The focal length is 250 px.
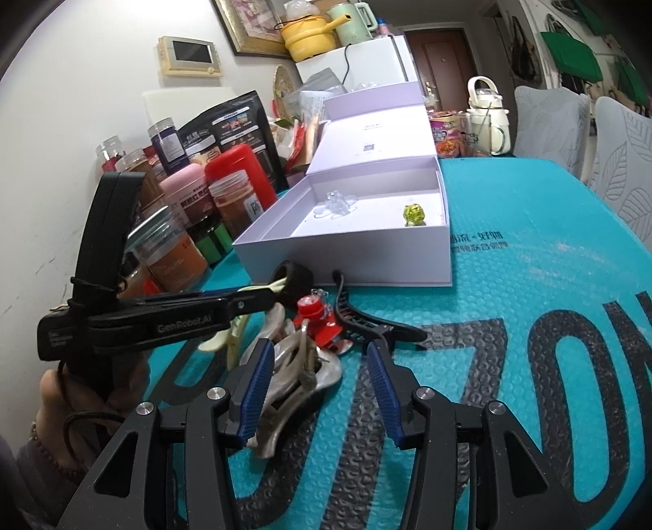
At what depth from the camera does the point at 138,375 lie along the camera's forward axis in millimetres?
123

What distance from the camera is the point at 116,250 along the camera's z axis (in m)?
0.100

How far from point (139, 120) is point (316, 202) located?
476 millimetres

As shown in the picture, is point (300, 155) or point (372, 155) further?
point (300, 155)

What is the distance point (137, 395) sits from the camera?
121 mm

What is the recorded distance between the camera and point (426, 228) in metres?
0.173

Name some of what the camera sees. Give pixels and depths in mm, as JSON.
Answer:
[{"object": "teal counter", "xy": [530, 285], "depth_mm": 159}]

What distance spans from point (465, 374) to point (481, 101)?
584mm

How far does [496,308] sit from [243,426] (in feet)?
0.614

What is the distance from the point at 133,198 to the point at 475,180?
427 millimetres

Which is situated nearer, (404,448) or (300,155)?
(404,448)

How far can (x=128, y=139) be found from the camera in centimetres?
36.7

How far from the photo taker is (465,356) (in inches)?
5.64

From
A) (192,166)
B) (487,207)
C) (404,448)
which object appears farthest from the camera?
(192,166)

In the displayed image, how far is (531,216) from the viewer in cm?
22.2

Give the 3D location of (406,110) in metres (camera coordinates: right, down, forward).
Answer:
(0.178, -0.345, 0.411)

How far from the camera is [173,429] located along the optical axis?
0.061 m

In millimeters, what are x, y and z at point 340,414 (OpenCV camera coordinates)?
(13, 87, 144)
